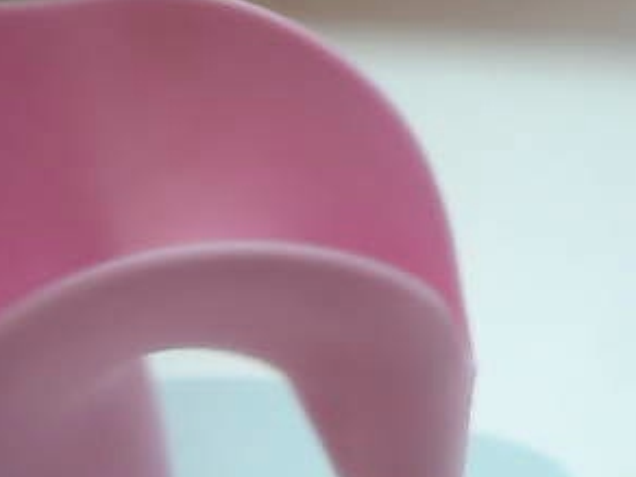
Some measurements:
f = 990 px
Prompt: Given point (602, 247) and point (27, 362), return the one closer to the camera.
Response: point (27, 362)

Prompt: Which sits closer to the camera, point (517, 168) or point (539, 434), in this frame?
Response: point (539, 434)

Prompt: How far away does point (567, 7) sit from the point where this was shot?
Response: 0.476 m

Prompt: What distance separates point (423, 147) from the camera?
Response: 0.423 m

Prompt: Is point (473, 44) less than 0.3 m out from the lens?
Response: no

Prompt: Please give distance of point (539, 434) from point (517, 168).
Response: 0.127 m

